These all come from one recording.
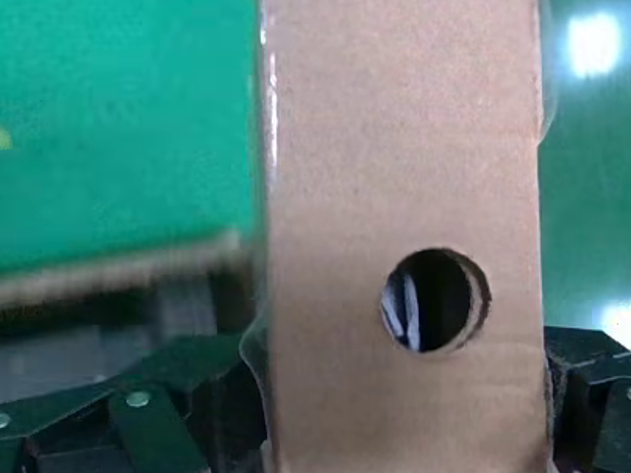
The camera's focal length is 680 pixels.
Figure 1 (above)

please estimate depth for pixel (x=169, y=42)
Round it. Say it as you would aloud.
Fifty-four centimetres
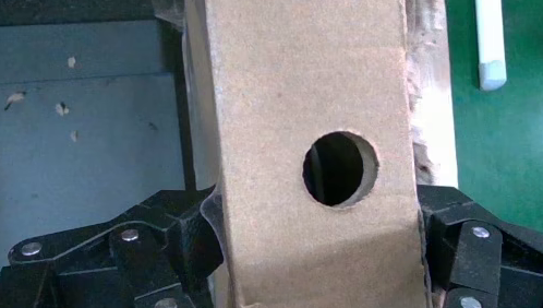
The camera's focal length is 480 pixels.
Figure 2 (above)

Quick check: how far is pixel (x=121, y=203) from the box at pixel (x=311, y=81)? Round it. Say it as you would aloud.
Twenty-eight centimetres
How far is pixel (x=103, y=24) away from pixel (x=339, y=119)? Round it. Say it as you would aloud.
Twenty-eight centimetres
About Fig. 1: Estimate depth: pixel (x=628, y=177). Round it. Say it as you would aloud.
Fifty-two centimetres
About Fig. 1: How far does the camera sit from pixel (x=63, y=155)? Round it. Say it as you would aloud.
Fifty-two centimetres
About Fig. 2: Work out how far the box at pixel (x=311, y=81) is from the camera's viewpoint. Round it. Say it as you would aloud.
Twelve centimetres
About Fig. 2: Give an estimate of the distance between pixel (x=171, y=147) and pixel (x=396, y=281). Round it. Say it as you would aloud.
Twenty-seven centimetres
